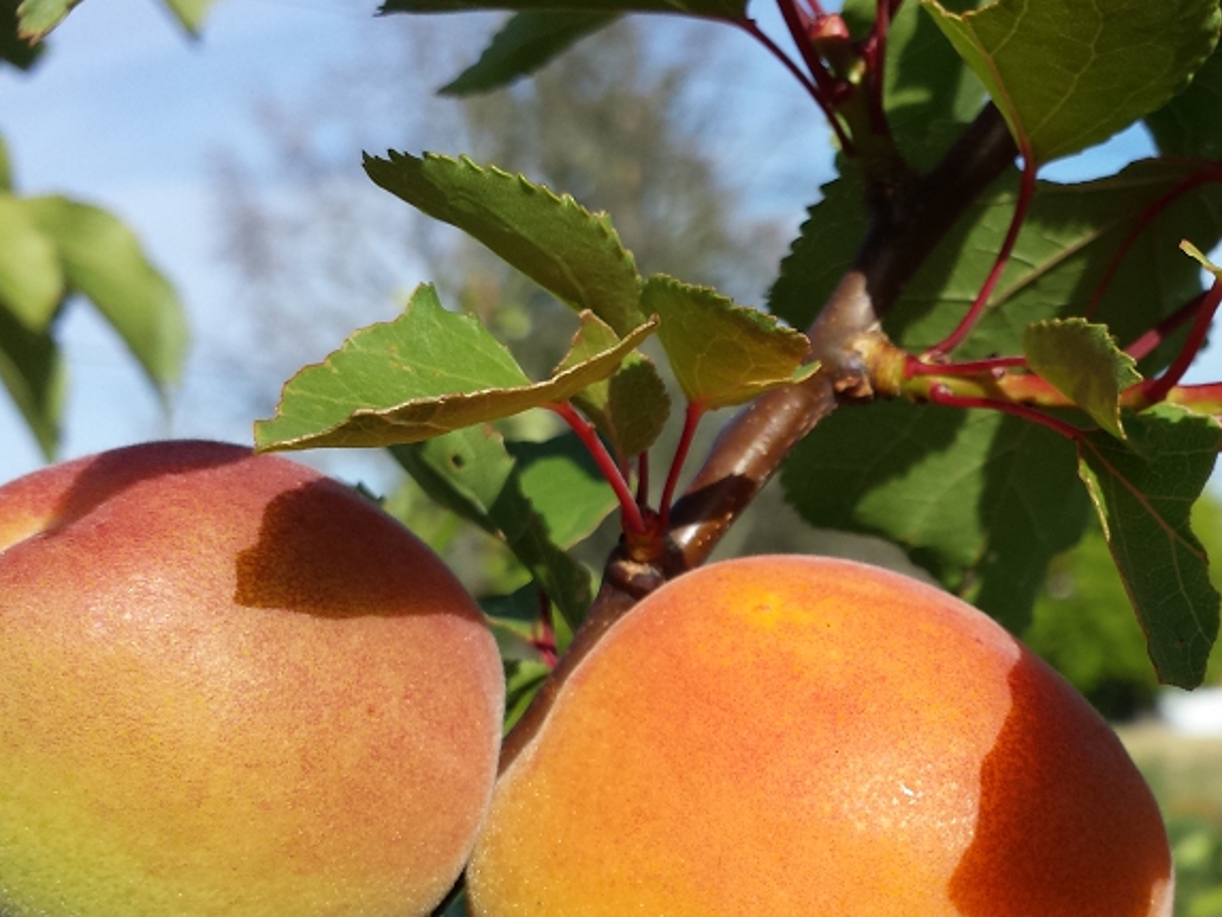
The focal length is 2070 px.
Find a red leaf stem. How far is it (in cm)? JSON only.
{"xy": [997, 263], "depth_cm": 18.7}
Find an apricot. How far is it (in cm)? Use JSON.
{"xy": [819, 883], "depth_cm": 15.2}
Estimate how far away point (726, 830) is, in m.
0.153
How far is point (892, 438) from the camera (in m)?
0.221
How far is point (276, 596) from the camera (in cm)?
16.1
